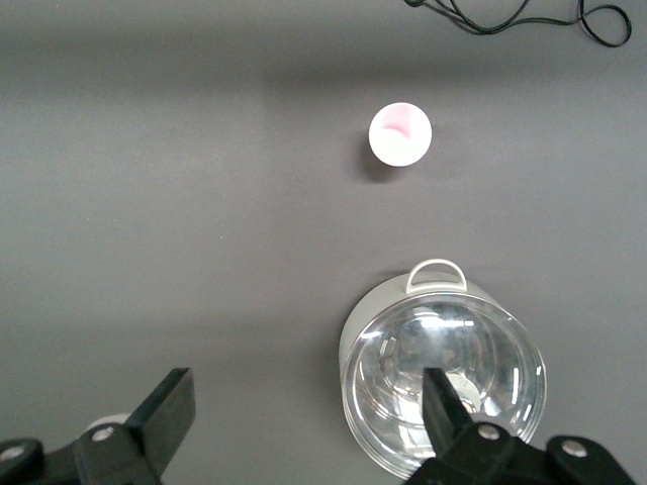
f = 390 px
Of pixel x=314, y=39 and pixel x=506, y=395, pixel x=506, y=395 is higher.
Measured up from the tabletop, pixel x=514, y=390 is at 8.5 cm.
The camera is 57.5 cm above the tabletop.
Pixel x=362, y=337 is 12.8 cm above the tabletop.
